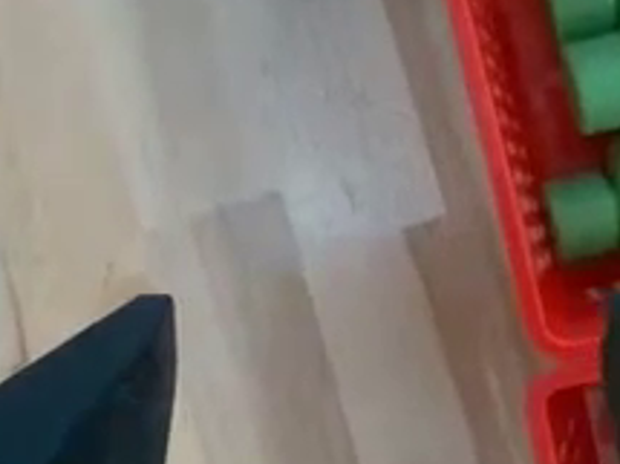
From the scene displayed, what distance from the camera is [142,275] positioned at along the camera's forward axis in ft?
0.92

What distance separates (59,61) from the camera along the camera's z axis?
28.6cm

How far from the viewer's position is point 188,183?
10.97 inches

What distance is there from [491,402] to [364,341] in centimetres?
3.9

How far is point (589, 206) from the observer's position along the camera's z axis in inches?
9.18

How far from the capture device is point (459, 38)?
0.21 m

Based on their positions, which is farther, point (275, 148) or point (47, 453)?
point (275, 148)

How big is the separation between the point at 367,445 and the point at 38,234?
11.6 centimetres

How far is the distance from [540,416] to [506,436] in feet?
0.20

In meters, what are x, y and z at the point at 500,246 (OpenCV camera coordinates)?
(0.053, 0.004, 0.263)

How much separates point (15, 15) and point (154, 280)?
9.3cm

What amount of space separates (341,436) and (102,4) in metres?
0.15

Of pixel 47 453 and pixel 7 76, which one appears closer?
pixel 47 453

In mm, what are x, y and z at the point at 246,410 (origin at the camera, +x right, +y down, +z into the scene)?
(-18, 51, 275)

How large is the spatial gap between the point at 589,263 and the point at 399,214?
55mm

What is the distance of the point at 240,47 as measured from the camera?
0.28m

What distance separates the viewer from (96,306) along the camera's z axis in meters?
0.28

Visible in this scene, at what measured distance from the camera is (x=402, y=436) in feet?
0.88

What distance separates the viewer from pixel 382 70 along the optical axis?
0.883 feet

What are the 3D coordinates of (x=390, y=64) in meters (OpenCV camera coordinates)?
(0.023, -0.048, 0.269)

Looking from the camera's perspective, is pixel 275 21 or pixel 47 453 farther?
pixel 275 21
